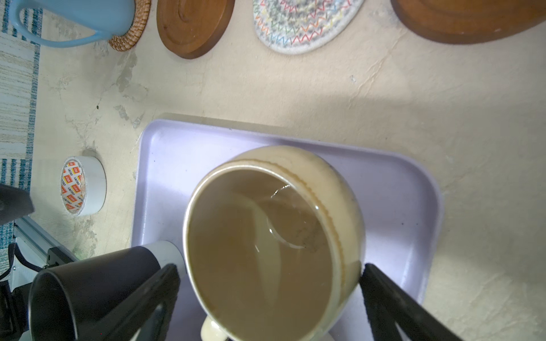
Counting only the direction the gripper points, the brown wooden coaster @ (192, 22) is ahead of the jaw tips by 0.20 meters.
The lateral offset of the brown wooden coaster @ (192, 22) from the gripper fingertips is 0.09 meters left.
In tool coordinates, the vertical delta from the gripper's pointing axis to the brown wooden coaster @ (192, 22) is 0.13 meters up.
